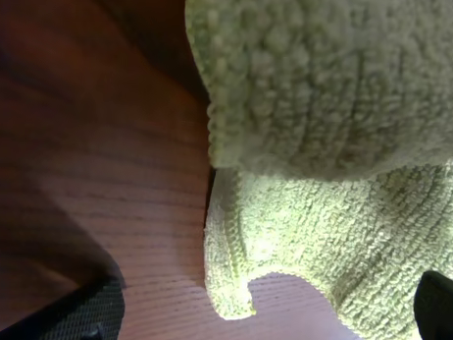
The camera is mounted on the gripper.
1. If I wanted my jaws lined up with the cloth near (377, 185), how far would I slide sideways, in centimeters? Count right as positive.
+4.3
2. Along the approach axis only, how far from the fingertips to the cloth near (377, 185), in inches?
1.3
